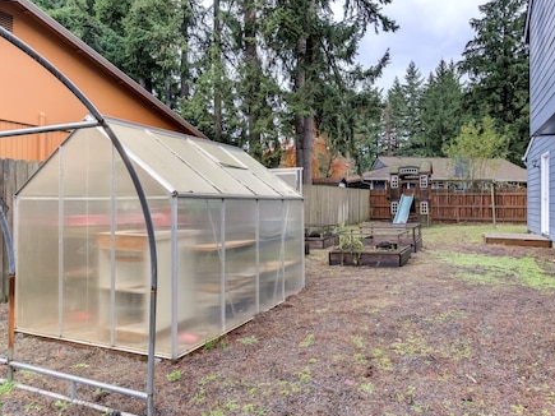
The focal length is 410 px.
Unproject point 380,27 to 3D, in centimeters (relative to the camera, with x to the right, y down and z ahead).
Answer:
(390, -677, 1501)

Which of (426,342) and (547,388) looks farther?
(426,342)

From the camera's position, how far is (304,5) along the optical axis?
43.1ft

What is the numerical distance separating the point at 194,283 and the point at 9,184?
3325 millimetres

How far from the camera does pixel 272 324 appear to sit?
4.44m

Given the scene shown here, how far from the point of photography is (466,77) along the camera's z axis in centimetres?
3051

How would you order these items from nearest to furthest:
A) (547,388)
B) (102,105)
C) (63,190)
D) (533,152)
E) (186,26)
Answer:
(547,388)
(63,190)
(102,105)
(533,152)
(186,26)

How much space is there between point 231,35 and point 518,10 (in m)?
26.2

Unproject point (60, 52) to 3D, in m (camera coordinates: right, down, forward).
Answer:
(-4.01, -2.90, 8.19)

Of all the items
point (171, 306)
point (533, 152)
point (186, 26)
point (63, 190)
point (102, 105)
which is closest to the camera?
point (171, 306)

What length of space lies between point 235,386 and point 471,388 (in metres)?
1.70

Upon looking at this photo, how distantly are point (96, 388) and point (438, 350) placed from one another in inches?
107

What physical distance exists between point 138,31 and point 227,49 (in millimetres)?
2834

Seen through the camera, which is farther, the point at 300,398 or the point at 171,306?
the point at 171,306

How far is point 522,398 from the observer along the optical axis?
8.45ft

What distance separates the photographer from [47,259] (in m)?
4.22

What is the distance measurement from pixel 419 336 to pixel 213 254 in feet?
6.98

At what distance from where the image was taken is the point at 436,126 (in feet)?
114

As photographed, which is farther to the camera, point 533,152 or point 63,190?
point 533,152

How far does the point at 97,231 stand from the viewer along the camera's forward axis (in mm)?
3918

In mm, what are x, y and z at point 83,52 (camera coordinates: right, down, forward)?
(-3764, -3051, 8554)

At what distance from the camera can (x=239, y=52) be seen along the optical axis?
14.4m

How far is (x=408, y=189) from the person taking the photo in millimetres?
17973
